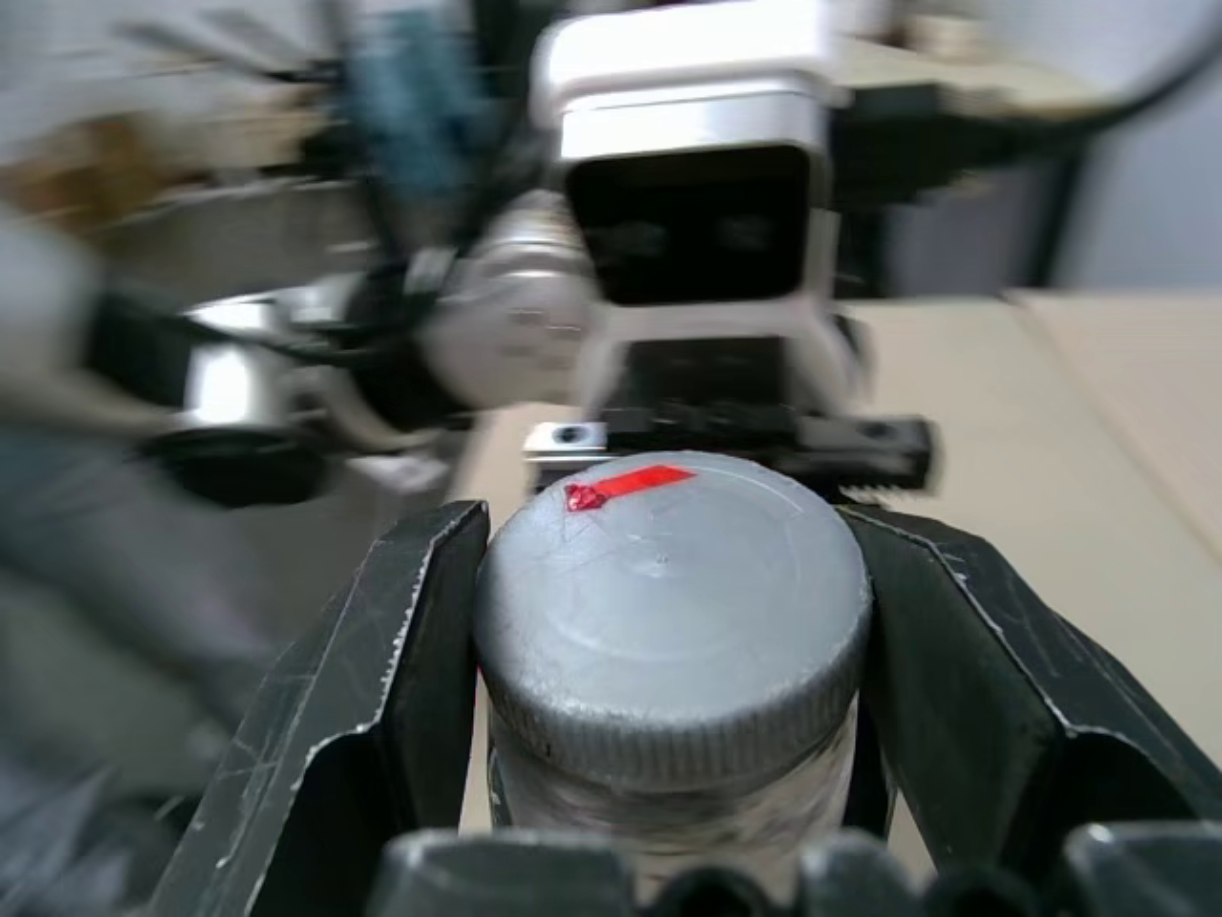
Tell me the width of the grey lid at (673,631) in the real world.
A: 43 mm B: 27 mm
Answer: A
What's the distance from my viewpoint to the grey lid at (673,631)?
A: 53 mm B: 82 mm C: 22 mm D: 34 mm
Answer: B
